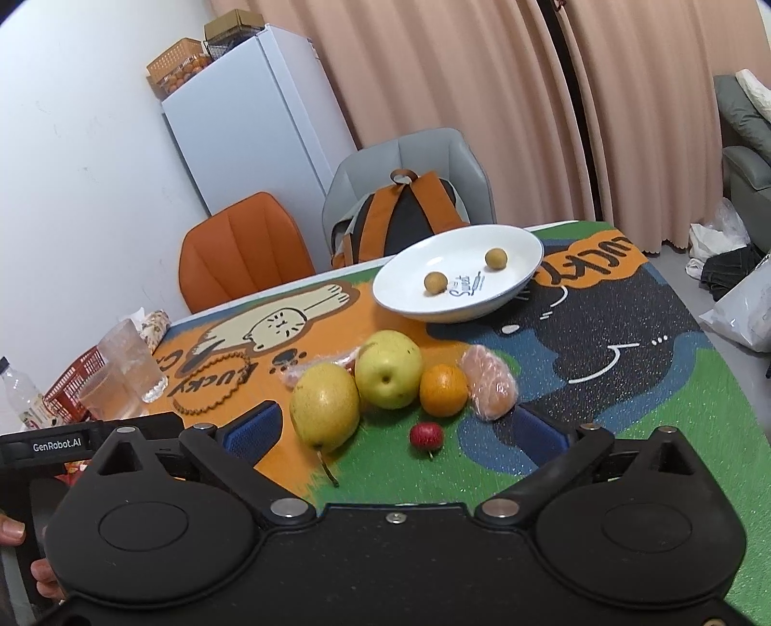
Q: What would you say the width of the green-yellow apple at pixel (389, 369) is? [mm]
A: About 53mm, judging by the image.
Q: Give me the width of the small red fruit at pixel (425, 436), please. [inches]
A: Close to 1.0in.
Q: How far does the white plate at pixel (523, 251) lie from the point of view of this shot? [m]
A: It's 0.406m away.
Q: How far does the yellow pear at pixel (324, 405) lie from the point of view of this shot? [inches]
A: It's about 10.4in away.
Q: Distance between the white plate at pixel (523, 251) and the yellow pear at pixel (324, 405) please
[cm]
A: 29.0cm or so.
